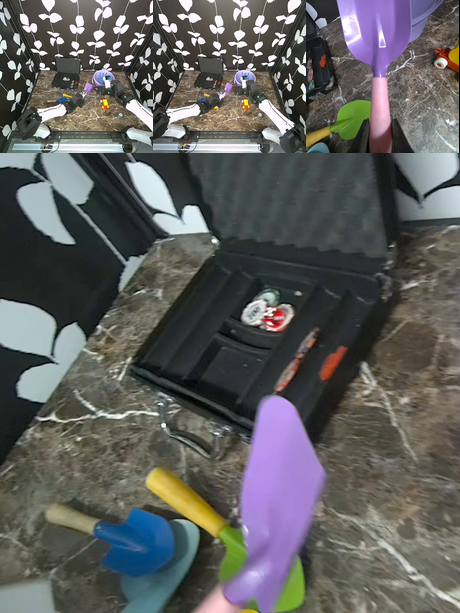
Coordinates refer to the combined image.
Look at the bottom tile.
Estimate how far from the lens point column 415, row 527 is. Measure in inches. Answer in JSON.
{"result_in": 12.1}
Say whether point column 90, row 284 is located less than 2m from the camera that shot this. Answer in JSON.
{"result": true}
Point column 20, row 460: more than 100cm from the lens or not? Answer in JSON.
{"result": false}
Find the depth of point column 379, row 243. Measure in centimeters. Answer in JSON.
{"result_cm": 42.0}
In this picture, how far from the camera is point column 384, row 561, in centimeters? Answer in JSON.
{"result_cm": 31.0}
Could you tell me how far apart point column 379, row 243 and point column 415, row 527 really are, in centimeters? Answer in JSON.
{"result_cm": 26.7}
